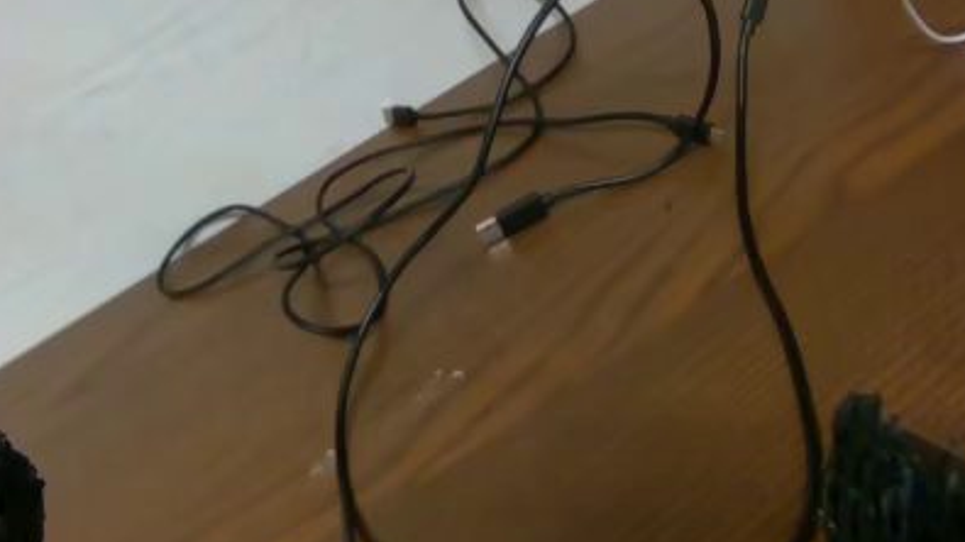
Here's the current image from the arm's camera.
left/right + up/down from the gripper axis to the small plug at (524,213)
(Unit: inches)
right by 2.4; down by 4.2
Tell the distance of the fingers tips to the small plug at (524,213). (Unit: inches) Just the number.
13.8
